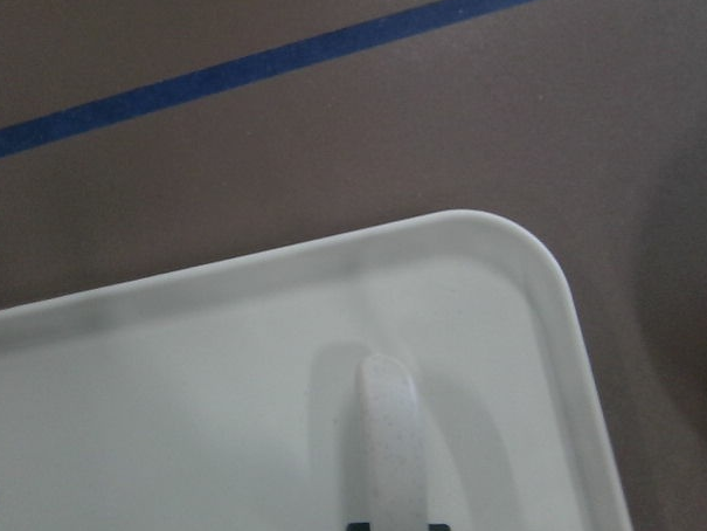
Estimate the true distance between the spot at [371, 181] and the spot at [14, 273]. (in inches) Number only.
4.8

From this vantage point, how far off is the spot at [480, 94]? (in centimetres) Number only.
18.8

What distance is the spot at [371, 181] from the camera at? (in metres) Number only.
0.184

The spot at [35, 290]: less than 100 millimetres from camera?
No.

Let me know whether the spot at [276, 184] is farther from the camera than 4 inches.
Yes.

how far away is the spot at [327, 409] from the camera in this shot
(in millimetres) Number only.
171

